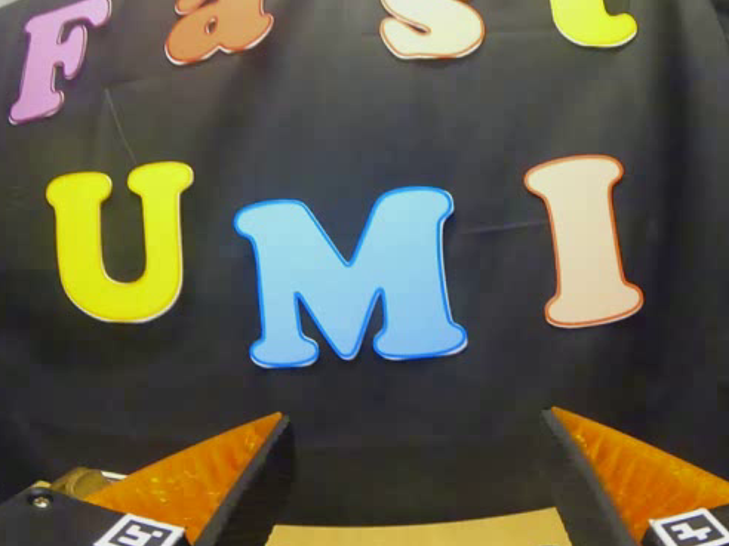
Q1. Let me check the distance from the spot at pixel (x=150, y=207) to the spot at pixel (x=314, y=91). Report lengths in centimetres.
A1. Approximately 36.4 centimetres.

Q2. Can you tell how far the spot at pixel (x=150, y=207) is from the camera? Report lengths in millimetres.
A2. Approximately 760 millimetres.

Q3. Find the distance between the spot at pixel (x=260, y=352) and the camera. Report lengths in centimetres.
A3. Approximately 73.8 centimetres.

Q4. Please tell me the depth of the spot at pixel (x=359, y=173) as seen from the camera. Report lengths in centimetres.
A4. Approximately 72.9 centimetres.

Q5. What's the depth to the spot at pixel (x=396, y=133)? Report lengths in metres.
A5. Approximately 0.726 metres.

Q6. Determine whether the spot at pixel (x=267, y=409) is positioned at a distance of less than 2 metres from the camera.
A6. Yes.

